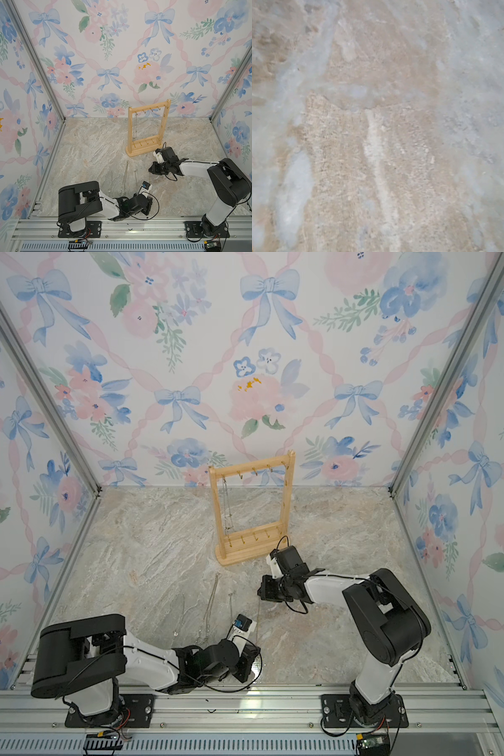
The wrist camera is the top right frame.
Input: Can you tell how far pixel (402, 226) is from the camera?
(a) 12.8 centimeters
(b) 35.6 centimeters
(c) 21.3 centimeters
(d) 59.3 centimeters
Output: (a) 12.8 centimeters
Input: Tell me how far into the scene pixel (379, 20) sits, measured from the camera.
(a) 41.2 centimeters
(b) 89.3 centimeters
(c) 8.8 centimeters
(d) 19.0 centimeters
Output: (d) 19.0 centimeters
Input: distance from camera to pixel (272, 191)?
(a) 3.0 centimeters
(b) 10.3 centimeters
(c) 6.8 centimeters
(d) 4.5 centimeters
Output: (b) 10.3 centimeters
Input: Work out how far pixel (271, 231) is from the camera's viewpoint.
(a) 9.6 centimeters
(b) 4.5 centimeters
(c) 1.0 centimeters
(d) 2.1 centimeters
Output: (a) 9.6 centimeters
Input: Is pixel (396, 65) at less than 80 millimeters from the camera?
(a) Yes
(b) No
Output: (b) No
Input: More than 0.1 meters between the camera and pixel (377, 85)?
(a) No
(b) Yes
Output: (b) Yes
